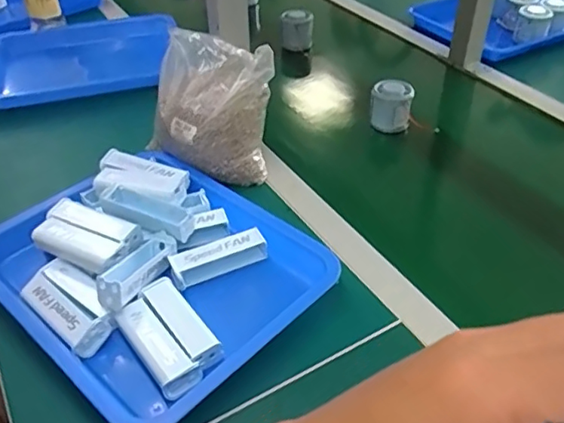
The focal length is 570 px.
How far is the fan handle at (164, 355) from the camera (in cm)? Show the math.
Opposite edges: (130, 303), (188, 391)
Actual size ≈ 9.4 cm
Size in pixels = √((188 − 130)² + (391 − 303)²) = 105 px
Distance from the camera = focal length × actual size ÷ size in pixels = 570 × 9.4 ÷ 105 = 51.0 cm
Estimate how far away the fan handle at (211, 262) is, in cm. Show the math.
Opposite edges: (172, 275), (265, 240)
Actual size ≈ 10.6 cm
Size in pixels = √((265 − 172)² + (275 − 240)²) = 99 px
Distance from the camera = focal length × actual size ÷ size in pixels = 570 × 10.6 ÷ 99 = 61.0 cm
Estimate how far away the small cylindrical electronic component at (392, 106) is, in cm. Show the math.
Opposite edges: (391, 78), (391, 133)
Actual size ≈ 7.9 cm
Size in pixels = 133 − 78 = 55 px
Distance from the camera = focal length × actual size ÷ size in pixels = 570 × 7.9 ÷ 55 = 81.9 cm
